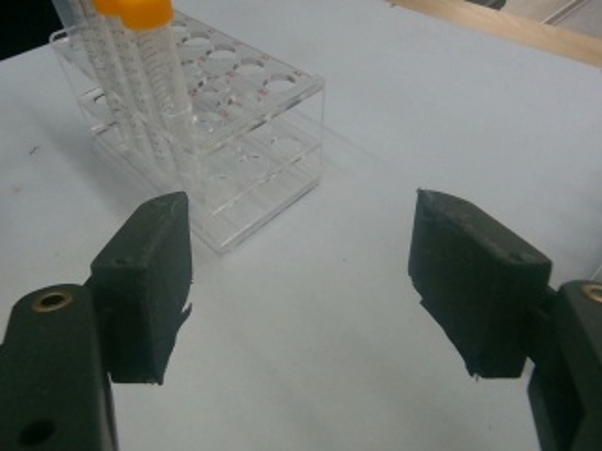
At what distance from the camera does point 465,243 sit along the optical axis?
84 mm

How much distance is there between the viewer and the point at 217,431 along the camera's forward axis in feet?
0.543

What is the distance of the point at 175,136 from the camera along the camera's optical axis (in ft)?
0.600

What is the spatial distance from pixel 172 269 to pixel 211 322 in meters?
0.119

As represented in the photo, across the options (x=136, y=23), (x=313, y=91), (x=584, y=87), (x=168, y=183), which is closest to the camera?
(x=136, y=23)

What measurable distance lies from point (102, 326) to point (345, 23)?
401 mm

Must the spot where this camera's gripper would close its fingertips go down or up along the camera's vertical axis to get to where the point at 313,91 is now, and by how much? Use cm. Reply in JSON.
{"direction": "up", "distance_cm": 7.3}

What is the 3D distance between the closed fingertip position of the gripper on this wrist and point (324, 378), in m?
0.092

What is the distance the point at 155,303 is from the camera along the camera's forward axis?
75 mm

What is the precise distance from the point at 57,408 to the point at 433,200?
0.083 meters

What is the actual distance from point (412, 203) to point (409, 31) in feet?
0.733

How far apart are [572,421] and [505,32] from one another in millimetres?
450

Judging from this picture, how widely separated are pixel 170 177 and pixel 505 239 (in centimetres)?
19.2

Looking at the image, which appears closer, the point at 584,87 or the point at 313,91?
the point at 313,91

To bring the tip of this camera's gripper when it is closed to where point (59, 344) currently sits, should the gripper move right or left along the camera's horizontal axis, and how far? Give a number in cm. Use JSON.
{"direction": "left", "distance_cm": 3.6}

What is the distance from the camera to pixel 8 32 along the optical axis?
0.437 m

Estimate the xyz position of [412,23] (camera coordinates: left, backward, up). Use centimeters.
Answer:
(-10.7, -39.9, 19.4)

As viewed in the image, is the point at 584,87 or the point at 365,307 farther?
the point at 584,87

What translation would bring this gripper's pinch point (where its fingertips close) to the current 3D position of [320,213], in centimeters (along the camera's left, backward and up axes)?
(-1.0, -13.0, 1.4)

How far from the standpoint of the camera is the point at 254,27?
0.396m

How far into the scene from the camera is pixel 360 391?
0.177m

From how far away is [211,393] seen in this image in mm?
175

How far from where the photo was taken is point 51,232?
0.232m

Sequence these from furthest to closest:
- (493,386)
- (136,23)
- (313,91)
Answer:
(313,91) > (493,386) > (136,23)

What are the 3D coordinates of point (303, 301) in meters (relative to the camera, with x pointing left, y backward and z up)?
(-0.001, -0.205, -0.038)

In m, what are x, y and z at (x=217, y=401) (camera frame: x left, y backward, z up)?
(0.036, -0.173, -0.076)

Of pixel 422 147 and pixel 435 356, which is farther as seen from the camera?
pixel 422 147
